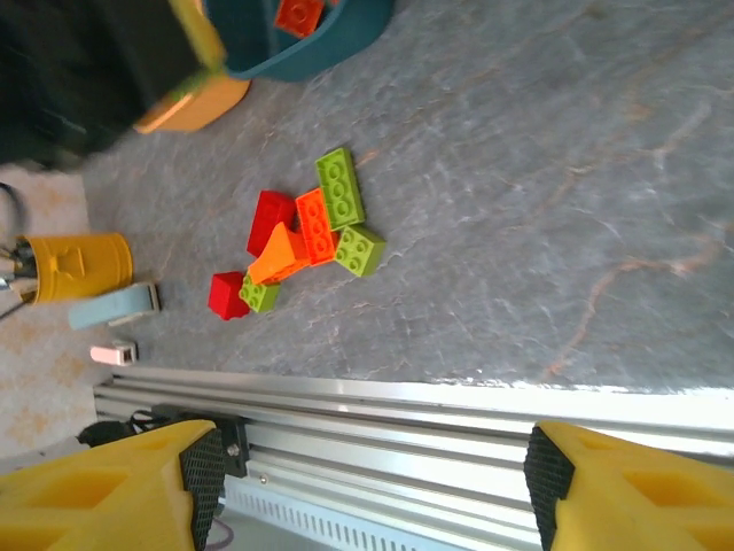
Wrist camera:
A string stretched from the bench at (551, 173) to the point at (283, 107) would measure 10.2 inches.
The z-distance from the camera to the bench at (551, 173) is 11.3 inches.
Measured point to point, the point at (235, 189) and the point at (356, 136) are 6.6 inches apart.
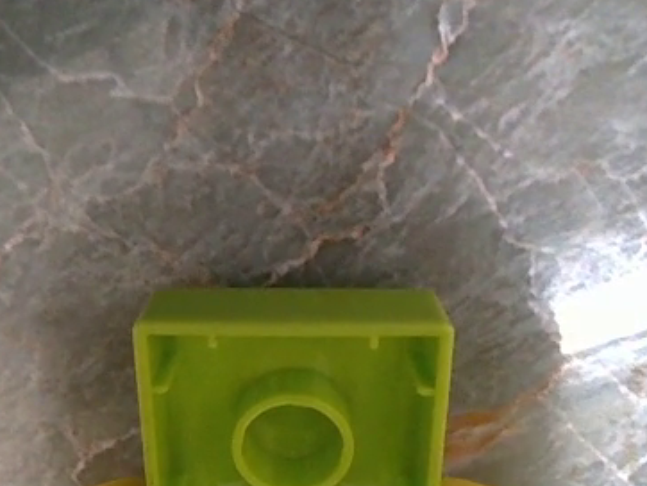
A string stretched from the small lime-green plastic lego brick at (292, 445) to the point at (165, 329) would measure 0.8 inches.
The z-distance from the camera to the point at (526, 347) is 3.4 inches.
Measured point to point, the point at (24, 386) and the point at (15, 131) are 1.3 inches apart.
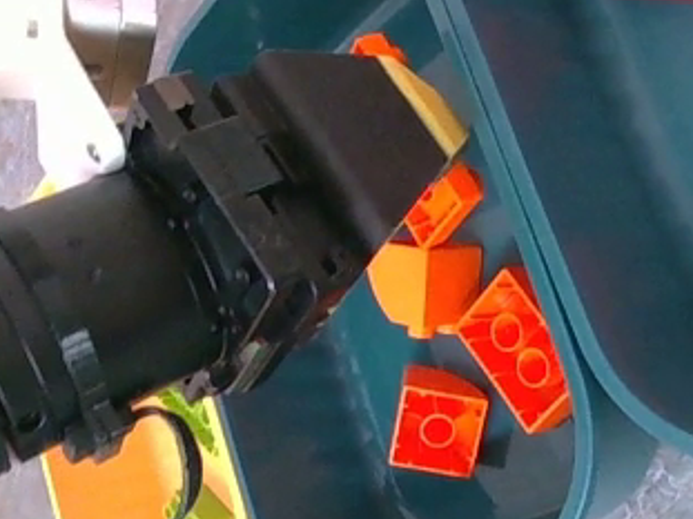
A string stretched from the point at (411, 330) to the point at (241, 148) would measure 5.1 inches.
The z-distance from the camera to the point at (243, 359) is 9.2 inches.
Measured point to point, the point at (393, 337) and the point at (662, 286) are 5.4 inches apart.
